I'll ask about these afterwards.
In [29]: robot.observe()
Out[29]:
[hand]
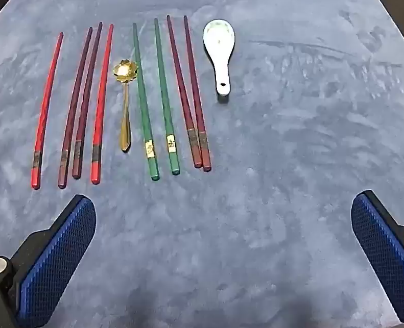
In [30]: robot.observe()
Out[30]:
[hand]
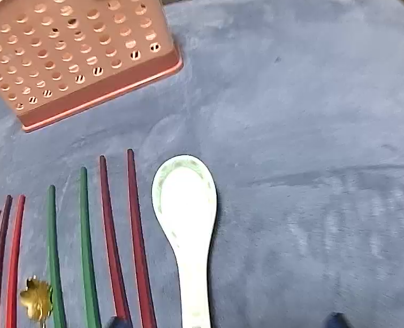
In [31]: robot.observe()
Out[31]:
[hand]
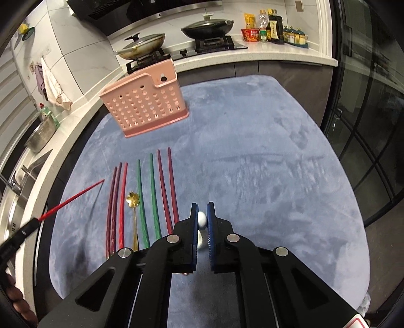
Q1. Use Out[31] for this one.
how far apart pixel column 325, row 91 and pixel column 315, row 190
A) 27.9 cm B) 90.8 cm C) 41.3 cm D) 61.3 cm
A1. B

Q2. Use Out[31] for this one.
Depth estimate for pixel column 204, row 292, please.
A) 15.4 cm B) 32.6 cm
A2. A

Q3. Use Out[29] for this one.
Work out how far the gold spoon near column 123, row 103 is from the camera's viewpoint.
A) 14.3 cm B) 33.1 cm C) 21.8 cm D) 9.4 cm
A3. B

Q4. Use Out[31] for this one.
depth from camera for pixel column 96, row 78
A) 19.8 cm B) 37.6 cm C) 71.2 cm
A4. C

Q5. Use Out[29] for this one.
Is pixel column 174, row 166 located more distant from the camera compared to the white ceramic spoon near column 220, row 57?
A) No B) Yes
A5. A

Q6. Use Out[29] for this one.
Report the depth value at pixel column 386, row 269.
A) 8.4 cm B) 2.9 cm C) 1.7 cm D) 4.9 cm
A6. A

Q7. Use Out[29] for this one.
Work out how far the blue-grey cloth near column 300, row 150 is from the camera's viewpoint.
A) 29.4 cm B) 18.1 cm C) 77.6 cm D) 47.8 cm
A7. A

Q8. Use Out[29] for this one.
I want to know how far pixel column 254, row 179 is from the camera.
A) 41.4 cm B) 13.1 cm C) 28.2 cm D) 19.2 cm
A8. C

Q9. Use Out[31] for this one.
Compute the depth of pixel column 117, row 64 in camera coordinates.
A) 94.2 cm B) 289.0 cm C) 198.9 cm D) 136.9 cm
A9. A

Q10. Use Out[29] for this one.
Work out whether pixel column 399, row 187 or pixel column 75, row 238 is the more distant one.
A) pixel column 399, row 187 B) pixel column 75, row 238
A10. A

